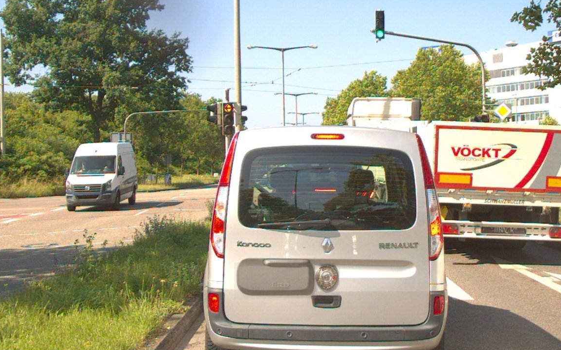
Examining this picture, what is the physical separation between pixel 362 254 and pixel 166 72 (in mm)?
75413

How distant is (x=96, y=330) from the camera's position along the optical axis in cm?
574

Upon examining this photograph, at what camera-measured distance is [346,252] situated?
5330mm

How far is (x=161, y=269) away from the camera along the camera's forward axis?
9.67 m

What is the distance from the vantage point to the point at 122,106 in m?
67.0

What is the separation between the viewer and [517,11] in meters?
19.5

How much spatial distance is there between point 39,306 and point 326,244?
319 cm

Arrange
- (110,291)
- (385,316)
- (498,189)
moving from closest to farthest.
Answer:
1. (385,316)
2. (110,291)
3. (498,189)

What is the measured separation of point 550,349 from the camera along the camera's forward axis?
664 centimetres

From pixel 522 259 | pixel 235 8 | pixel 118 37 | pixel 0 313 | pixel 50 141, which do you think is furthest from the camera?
pixel 118 37

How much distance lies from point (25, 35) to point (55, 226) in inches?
2091

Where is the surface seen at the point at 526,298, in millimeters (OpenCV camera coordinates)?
(2936, 1412, 9339)

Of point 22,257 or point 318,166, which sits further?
point 22,257

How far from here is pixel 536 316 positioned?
8207 mm

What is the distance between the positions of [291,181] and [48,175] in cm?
4464

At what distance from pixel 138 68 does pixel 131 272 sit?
66002 mm

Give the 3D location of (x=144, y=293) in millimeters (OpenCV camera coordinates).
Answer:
(-1380, 1149, 8075)

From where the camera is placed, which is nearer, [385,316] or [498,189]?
[385,316]

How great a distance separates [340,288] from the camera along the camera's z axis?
210 inches

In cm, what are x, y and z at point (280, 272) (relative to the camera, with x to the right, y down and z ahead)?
(0, 64, 549)

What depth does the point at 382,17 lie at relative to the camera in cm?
2367

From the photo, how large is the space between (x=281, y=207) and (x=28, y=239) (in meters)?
13.9

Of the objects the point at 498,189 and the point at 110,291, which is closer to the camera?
the point at 110,291
